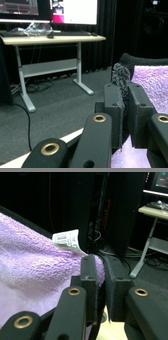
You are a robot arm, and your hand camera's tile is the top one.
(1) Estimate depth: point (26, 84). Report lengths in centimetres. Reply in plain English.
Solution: It's 233 cm away.
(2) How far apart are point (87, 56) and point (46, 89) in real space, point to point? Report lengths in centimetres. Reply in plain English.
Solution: ~97 cm
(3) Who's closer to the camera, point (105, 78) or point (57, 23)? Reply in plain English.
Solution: Point (57, 23) is closer to the camera.
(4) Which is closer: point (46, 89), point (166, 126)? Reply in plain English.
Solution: Looks like point (166, 126).
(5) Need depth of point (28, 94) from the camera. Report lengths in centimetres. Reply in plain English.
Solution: Point (28, 94) sits about 212 cm away.
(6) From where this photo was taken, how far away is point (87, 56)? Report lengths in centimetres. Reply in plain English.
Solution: 276 cm, roughly.
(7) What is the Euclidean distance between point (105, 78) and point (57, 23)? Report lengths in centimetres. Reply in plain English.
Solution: Somewhere around 118 cm.
